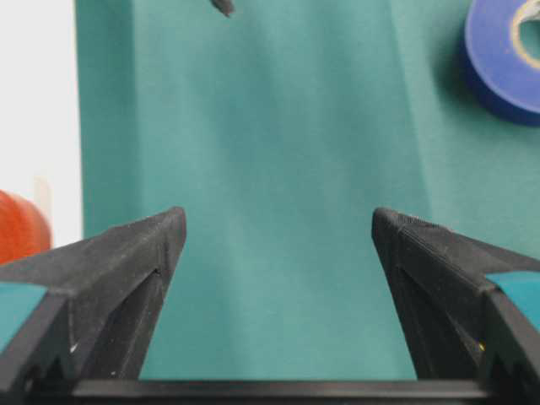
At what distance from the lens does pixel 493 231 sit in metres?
0.235

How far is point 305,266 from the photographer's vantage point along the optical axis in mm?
240

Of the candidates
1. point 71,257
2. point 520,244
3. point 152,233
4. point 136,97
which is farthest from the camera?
point 136,97

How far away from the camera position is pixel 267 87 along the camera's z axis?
0.259 m

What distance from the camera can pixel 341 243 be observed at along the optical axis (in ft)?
0.789

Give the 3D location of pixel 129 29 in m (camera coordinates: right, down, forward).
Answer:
(-0.067, -0.087, 0.273)

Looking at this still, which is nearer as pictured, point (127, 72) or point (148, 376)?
point (148, 376)

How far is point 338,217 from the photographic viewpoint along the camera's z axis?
24.3 cm

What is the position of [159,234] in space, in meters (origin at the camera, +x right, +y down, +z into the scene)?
(-0.027, 0.009, 0.140)

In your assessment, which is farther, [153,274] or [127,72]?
[127,72]

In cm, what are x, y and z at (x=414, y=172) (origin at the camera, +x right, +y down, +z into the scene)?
(7.0, -1.2, 24.3)

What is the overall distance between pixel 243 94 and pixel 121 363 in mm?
163

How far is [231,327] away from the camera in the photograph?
23.8 cm

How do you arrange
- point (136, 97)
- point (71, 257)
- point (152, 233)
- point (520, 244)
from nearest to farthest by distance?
1. point (71, 257)
2. point (152, 233)
3. point (520, 244)
4. point (136, 97)

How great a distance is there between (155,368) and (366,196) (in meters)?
0.122

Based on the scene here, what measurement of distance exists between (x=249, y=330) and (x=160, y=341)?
0.040 m

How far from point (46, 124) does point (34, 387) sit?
0.679 feet

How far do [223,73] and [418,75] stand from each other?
0.093m

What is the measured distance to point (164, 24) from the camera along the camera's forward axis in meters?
0.271

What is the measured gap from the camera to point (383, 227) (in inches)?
6.02

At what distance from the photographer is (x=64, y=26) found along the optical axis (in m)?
0.277

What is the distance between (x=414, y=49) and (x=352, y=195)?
0.077 meters

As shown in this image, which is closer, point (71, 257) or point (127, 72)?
point (71, 257)
